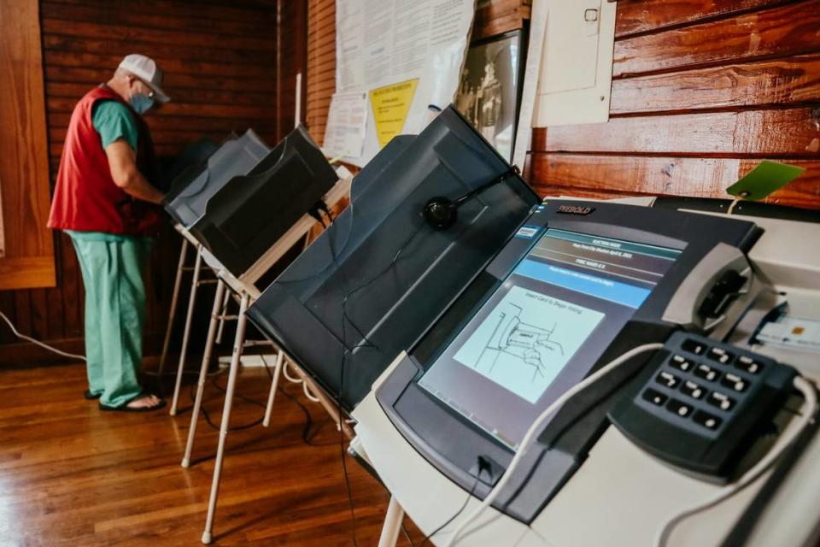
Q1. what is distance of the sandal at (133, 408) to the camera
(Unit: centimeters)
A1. 342.8

